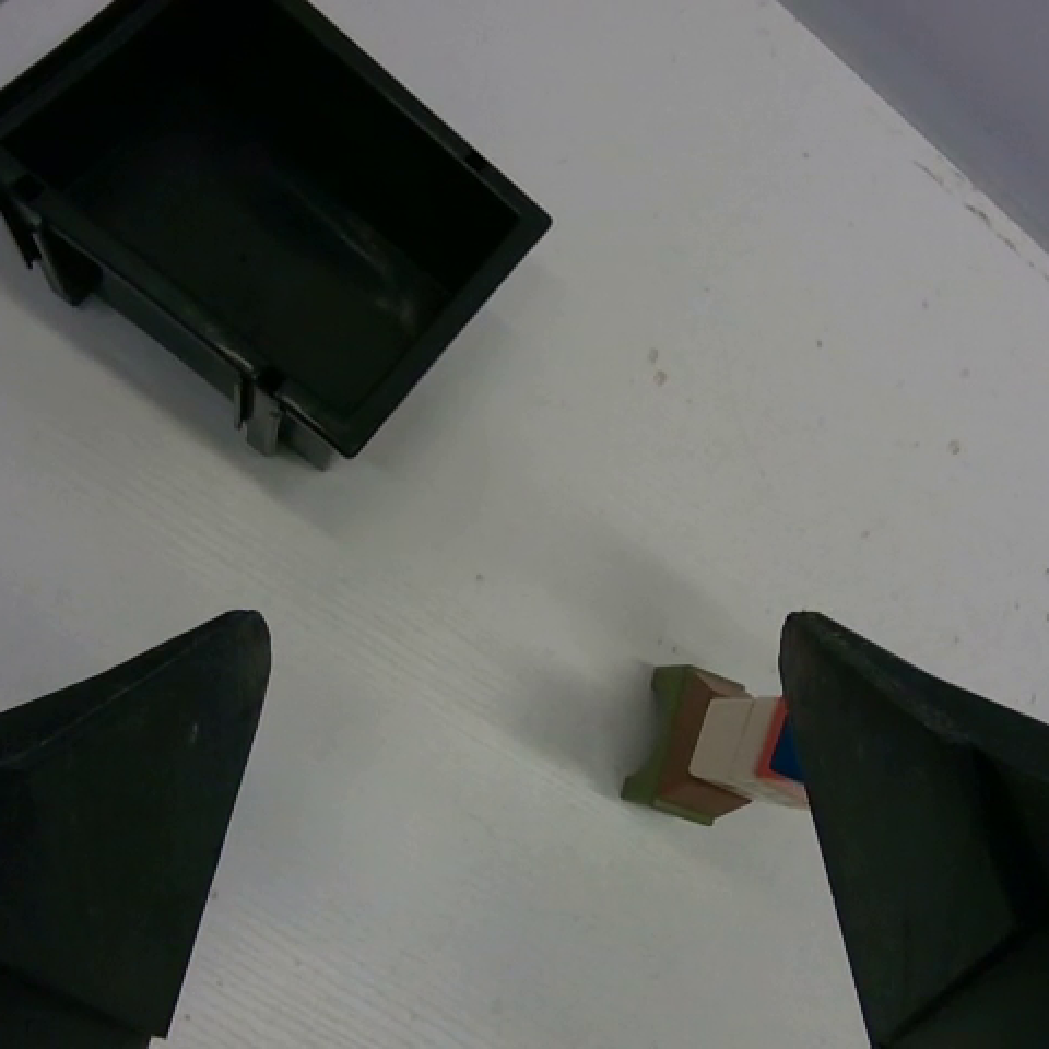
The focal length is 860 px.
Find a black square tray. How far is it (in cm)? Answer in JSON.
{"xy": [210, 164], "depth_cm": 34.6}
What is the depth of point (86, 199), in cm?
32.6
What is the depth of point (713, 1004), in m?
0.361
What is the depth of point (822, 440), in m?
0.434
